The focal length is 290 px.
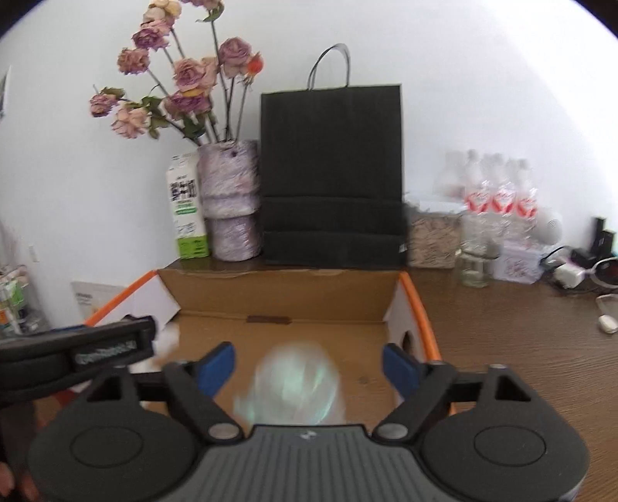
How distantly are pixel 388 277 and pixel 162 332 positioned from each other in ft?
0.973

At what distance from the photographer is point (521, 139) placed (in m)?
0.441

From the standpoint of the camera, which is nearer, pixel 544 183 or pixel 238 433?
pixel 238 433

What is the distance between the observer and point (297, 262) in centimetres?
54.5

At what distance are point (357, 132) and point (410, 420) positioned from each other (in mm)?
469

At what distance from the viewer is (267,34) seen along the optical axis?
455 mm

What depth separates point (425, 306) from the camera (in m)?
0.385

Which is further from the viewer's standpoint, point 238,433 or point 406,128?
point 406,128

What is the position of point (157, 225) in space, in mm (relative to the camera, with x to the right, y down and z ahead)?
(-427, -151, 716)

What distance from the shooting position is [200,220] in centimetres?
58.1

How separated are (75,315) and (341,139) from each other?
1379mm

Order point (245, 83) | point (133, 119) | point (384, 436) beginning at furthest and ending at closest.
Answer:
1. point (133, 119)
2. point (245, 83)
3. point (384, 436)

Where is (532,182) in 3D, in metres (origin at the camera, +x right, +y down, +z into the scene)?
(0.467, -0.203, 0.445)

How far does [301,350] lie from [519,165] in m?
0.567

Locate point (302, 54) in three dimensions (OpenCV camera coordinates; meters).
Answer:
(-0.015, -0.472, 0.469)

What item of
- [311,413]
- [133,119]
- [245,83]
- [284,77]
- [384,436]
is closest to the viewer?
[384,436]

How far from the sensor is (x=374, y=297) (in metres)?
0.338

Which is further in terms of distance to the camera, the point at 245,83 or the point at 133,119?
the point at 133,119

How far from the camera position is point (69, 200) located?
0.759 meters

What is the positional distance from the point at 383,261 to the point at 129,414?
19.27 inches

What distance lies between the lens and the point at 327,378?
0.894 feet

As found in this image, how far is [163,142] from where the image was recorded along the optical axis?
0.612m

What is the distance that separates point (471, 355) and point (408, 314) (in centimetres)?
10.5
